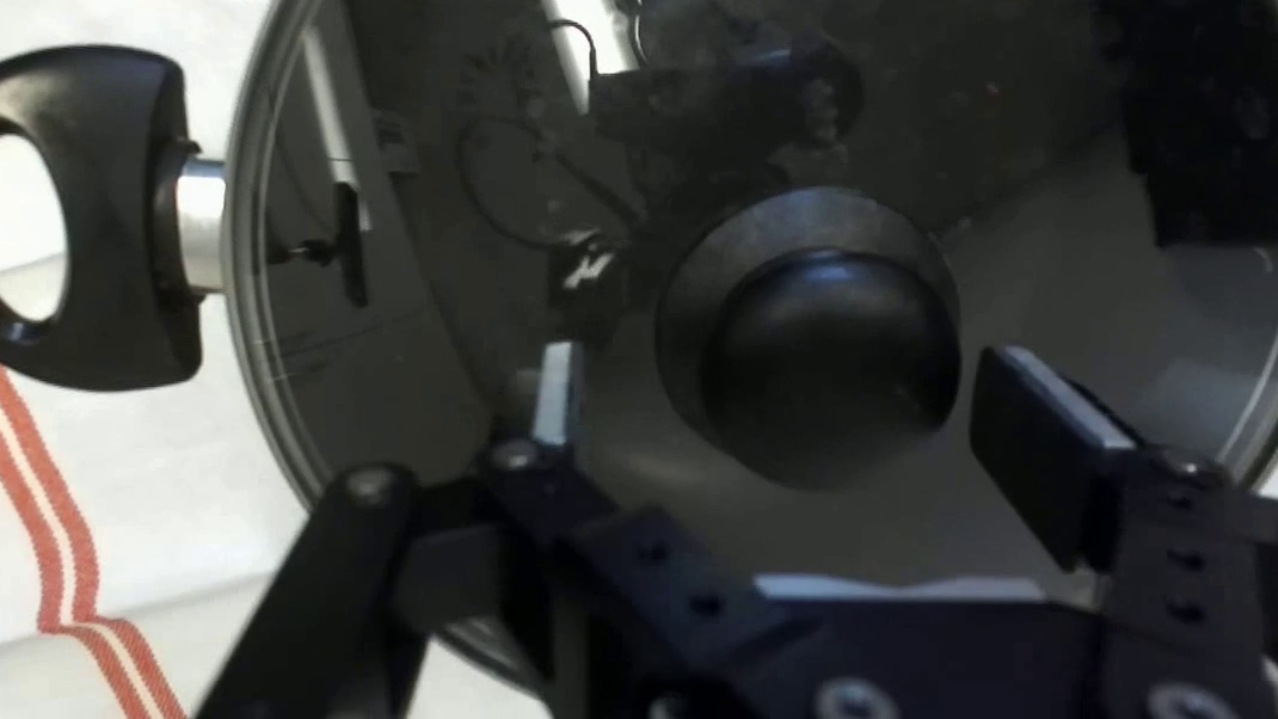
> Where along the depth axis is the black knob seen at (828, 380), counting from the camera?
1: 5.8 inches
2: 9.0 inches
1: 5.8 inches
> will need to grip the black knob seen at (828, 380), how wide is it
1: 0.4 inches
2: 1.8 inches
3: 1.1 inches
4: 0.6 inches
2: 1.8 inches
